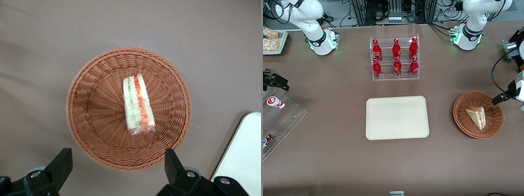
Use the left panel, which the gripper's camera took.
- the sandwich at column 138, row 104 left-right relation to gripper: right
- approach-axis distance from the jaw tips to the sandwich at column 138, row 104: 16.0 cm
